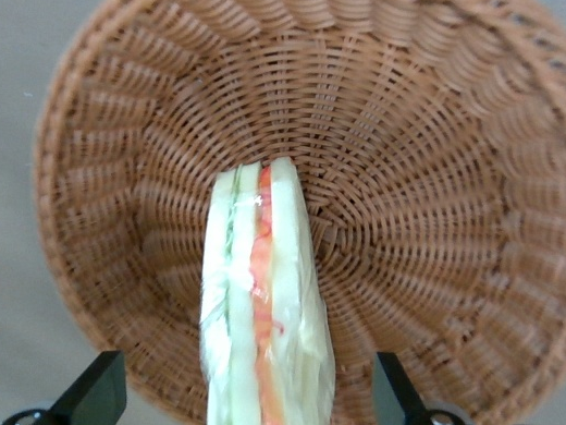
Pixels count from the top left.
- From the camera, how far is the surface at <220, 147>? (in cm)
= 24.3
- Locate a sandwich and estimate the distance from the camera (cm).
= <267, 316>, 18.8cm
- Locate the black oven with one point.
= not found
